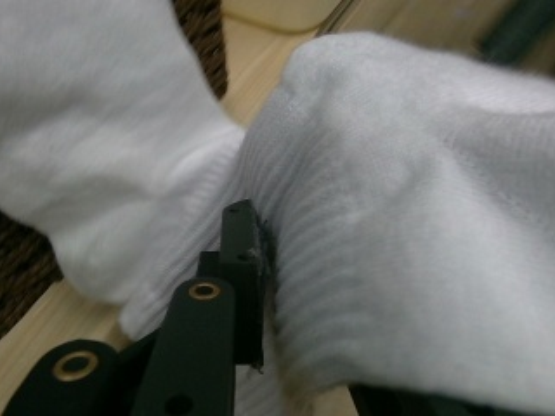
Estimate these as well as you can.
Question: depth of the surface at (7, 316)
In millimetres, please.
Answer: 138

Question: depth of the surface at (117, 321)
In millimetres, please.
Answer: 148

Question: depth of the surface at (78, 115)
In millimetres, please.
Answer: 88

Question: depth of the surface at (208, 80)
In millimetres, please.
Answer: 200

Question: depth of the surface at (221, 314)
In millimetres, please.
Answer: 62

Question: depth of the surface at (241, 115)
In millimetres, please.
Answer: 209

